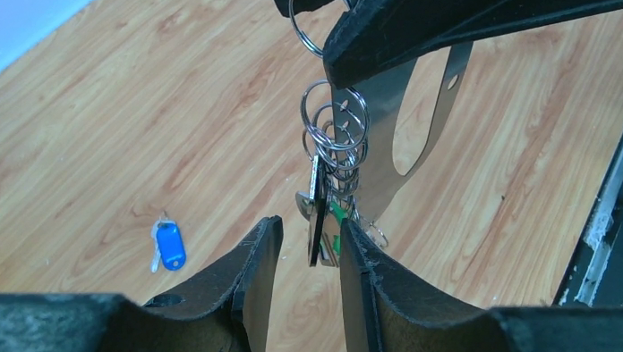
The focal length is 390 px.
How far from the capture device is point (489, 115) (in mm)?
409

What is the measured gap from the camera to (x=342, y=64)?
9.0cm

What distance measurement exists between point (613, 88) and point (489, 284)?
0.27 metres

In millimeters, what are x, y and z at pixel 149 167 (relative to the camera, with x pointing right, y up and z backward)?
(-177, 9, -423)

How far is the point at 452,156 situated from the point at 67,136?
0.44 metres

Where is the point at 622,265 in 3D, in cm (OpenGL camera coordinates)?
(25.9, -7.5, -31.9)

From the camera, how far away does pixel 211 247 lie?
1.208ft

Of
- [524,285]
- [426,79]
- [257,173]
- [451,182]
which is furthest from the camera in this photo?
[426,79]

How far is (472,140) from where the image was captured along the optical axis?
0.40 metres

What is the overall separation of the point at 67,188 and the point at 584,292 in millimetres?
511

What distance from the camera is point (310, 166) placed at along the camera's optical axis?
1.314 feet

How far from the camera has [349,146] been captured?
119mm

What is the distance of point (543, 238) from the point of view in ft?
1.11

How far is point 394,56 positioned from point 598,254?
1.108 feet

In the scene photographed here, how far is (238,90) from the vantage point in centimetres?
46.5

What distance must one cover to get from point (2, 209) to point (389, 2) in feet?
1.63

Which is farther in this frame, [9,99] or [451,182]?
[9,99]

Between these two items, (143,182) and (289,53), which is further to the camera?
(289,53)

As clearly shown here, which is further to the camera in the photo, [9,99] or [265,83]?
[9,99]

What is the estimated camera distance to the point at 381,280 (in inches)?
3.50

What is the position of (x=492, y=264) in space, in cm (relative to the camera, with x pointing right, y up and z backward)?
(15.7, -7.7, -33.2)

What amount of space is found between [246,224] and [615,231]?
331 mm

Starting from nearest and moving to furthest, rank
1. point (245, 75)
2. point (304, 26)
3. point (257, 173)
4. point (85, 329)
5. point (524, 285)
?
point (85, 329) < point (524, 285) < point (257, 173) < point (245, 75) < point (304, 26)
